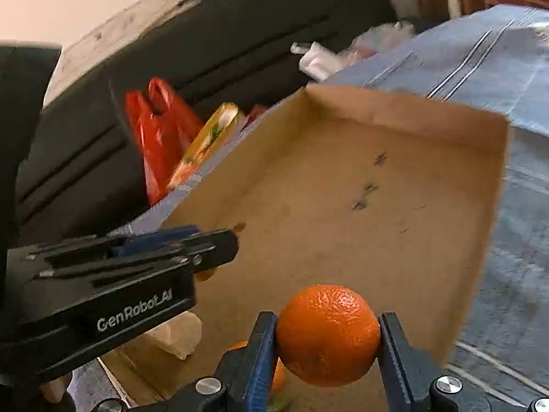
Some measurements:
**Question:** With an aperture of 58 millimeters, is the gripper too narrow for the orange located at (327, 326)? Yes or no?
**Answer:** no

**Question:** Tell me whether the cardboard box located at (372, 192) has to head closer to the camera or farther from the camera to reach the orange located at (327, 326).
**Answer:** closer

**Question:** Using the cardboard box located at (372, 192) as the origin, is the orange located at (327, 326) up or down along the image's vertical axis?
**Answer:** down

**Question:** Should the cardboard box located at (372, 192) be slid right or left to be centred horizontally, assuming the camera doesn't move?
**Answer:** left

